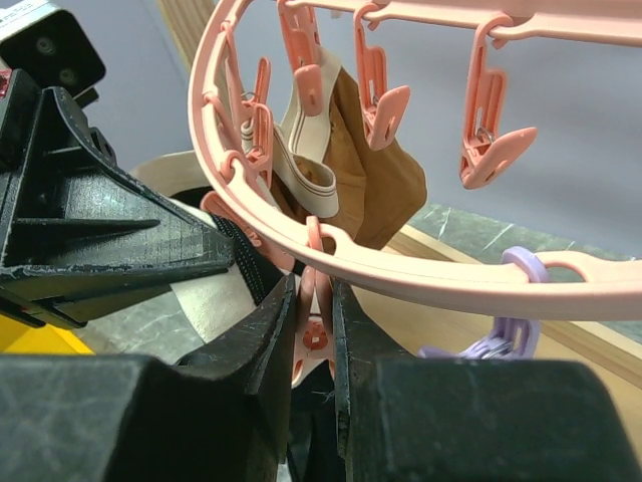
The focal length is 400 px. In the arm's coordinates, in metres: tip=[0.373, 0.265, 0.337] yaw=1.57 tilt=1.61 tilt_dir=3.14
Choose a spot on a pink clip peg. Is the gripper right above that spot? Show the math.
Pink clip peg: pixel (489, 155)
Going straight down, the gripper lands at: (315, 287)
Error right in the image ≈ 0.076 m
Error up in the image ≈ 0.051 m
Image right, in the arm's axes = (cos(yaw), sin(yaw)) = (cos(1.57), sin(1.57)) = (0.001, 1.000)
Image up, in the arm's axes = (-sin(yaw), cos(yaw)) = (-1.000, 0.001)
Move = error right × image right + error up × image up = 0.076 × (0.001, 1.000) + 0.051 × (-1.000, 0.001) = (-0.051, 0.076) m
New position = tip + move = (0.373, 0.265) + (-0.051, 0.076) = (0.322, 0.341) m
Distance to move = √((-0.051)² + 0.076²) = 0.092 m
Lined up (within 0.02 m)? 0.092 ≥ 0.02, so no
